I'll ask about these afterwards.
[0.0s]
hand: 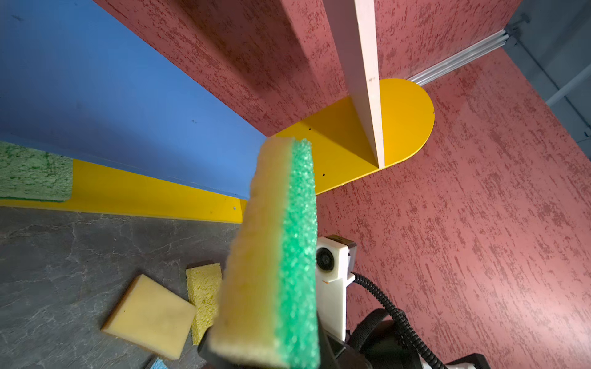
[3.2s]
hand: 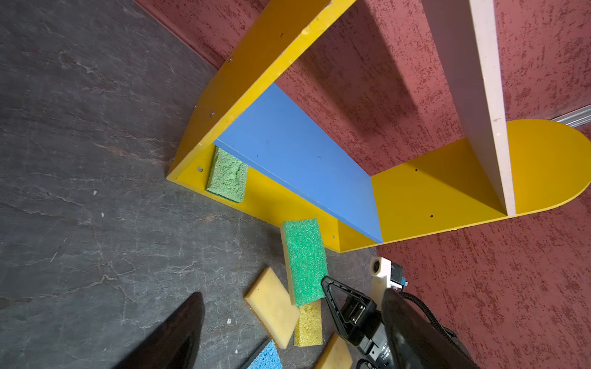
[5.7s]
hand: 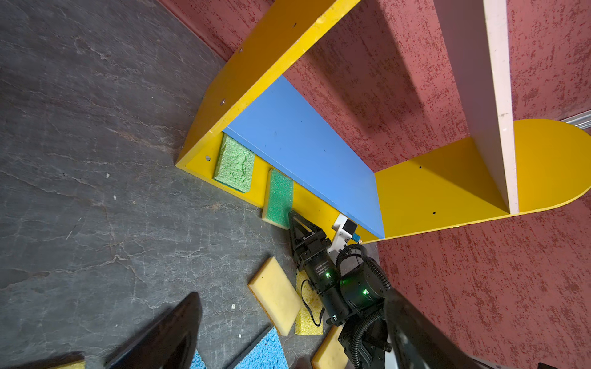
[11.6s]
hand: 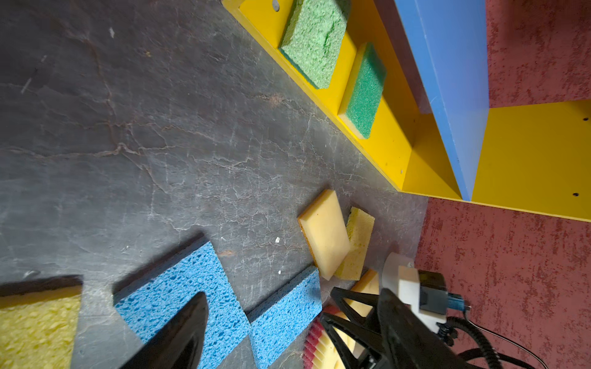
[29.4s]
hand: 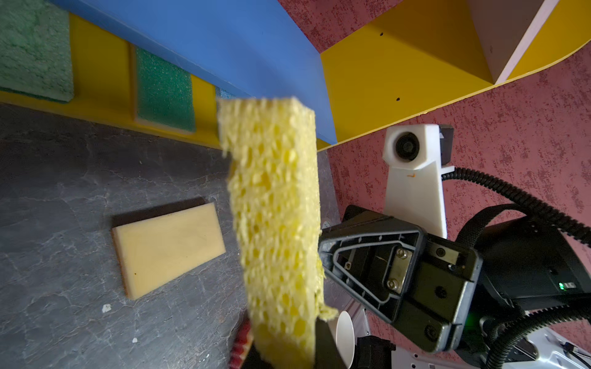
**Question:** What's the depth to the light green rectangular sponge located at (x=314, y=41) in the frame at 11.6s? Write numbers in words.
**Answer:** Twenty-three centimetres

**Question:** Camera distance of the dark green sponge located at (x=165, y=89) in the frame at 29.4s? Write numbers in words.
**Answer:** Twenty-seven centimetres

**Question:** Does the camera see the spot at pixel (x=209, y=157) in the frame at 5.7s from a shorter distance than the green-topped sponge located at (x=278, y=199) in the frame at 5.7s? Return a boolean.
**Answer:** True

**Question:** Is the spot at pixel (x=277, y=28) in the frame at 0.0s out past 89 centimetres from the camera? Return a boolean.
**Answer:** False

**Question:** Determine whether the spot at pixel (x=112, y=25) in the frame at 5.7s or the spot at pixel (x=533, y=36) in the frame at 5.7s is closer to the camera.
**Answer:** The spot at pixel (x=112, y=25) in the frame at 5.7s

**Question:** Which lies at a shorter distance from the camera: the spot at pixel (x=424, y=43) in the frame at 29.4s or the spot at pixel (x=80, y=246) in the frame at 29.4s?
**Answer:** The spot at pixel (x=80, y=246) in the frame at 29.4s

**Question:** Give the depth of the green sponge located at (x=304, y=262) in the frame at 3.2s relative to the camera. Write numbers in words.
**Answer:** Thirty-three centimetres

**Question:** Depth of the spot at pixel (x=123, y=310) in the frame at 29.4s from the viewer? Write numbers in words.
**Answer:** Twenty-one centimetres

